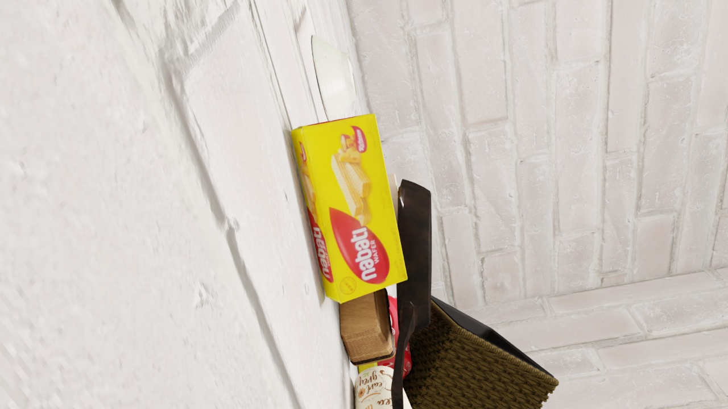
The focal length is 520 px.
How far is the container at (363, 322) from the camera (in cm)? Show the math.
Edges: (361, 296), (370, 362)
True size ≈ 9.1 cm
Size in pixels = √((370 − 361)² + (362 − 296)²) = 67 px
Distance from the camera = focal length × true size ÷ size in pixels = 520 × 9.1 ÷ 67 = 70.6 cm
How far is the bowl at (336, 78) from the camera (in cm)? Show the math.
Edges: (317, 36), (333, 120)
True size ≈ 16.3 cm
Size in pixels = √((333 − 317)² + (120 − 36)²) = 86 px
Distance from the camera = focal length × true size ÷ size in pixels = 520 × 16.3 ÷ 86 = 98.6 cm
